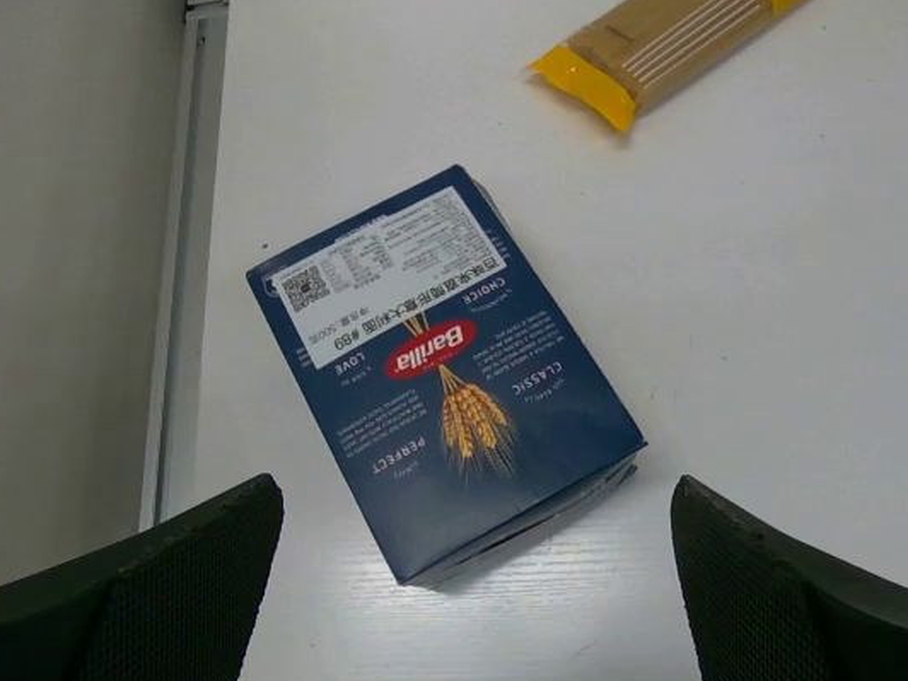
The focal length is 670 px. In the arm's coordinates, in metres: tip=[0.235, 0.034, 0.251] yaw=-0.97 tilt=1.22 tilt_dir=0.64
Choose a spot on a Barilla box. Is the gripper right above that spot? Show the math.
Barilla box: at (477, 429)
Where the gripper would land: (532, 581)
Offset right in the picture: about -0.023 m
Offset up in the picture: about 0.065 m
Picture right, in the arm's axes = (cos(yaw), sin(yaw)) = (cos(-0.97), sin(-0.97)) = (0.565, -0.825)
Picture up, in the arm's axes = (-sin(yaw), cos(yaw)) = (0.825, 0.565)
Move = offset right * picture right + offset up * picture up = -0.023 * (0.565, -0.825) + 0.065 * (0.825, 0.565) = (0.041, 0.056) m
Target = tip + move = (0.235, 0.034) + (0.041, 0.056) = (0.276, 0.090) m
Distance to move = sqrt(0.041^2 + 0.056^2) = 0.069 m
Lined up (within 0.02 m)? 0.069 >= 0.02, so no
